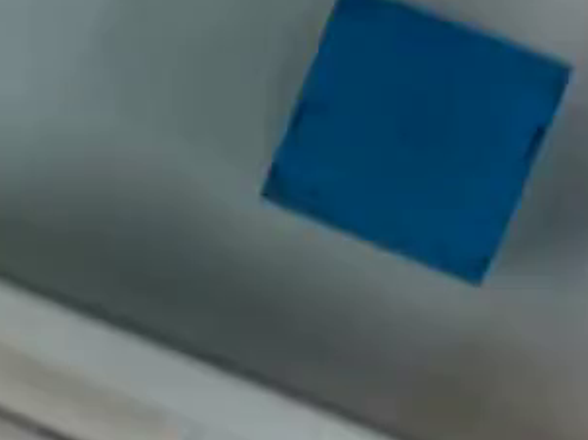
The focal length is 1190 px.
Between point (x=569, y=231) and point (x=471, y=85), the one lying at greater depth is point (x=569, y=231).
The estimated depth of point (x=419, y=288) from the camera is 302 mm.
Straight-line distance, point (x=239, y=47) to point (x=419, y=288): 77 mm.
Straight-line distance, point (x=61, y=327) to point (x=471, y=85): 117 mm.
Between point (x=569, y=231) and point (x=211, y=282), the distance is 90 mm.
